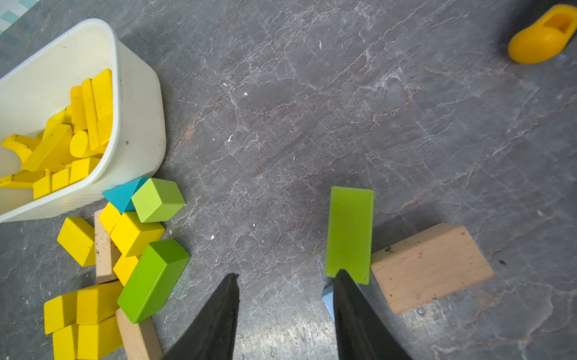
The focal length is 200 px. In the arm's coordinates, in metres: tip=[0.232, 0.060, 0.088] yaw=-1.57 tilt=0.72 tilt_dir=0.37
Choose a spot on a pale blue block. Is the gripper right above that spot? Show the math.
Pale blue block: pixel (327, 299)
Going straight down, the gripper lands at: (313, 257)
Gap right in the picture: about 0.011 m
Gap up in the picture: about -0.024 m
Picture right, in the arm's axes = (cos(yaw), sin(yaw)) = (cos(-1.57), sin(-1.57)) = (0.001, -1.000)
Picture up, in the arm's axes = (-sin(yaw), cos(yaw)) = (1.000, 0.001)
Move = gap right * picture right + gap up * picture up = 0.011 * (0.001, -1.000) + (-0.024) * (1.000, 0.001) = (-0.024, -0.011) m
Target = tip + move = (0.232, 0.060) + (-0.024, -0.011) = (0.208, 0.049) m
Distance to move = sqrt((-0.024)^2 + (-0.011)^2) = 0.026 m
Lined up (within 0.02 m)? 0.026 >= 0.02, so no
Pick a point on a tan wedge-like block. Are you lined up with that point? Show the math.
Tan wedge-like block: pixel (430, 268)
Going straight down, the gripper lands at: (313, 257)
Gap right in the picture: about 0.076 m
Gap up in the picture: about 0.004 m
Picture right, in the arm's axes = (cos(yaw), sin(yaw)) = (cos(-1.57), sin(-1.57)) = (0.001, -1.000)
Picture up, in the arm's axes = (-sin(yaw), cos(yaw)) = (1.000, 0.001)
Move = gap right * picture right + gap up * picture up = 0.076 * (0.001, -1.000) + 0.004 * (1.000, 0.001) = (0.004, -0.076) m
Target = tip + move = (0.232, 0.060) + (0.004, -0.076) = (0.236, -0.016) m
Distance to move = sqrt(0.004^2 + (-0.076)^2) = 0.076 m
Lined up (within 0.02 m)? 0.076 >= 0.02, so no
